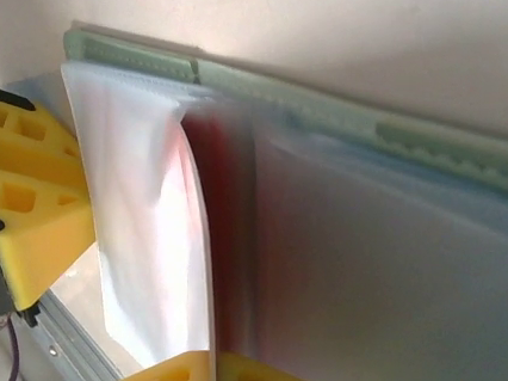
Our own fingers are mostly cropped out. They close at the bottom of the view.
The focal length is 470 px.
Input: Project the fingertip-to-green cover near column 332, row 112 vector onto the approach axis: how long is it in centimeters?
Output: Around 0.8 cm
Input: lateral/vertical alignment correction for the green cover near column 332, row 112
(in centimeters)
Output: Right by 1.9 cm, up by 5.1 cm
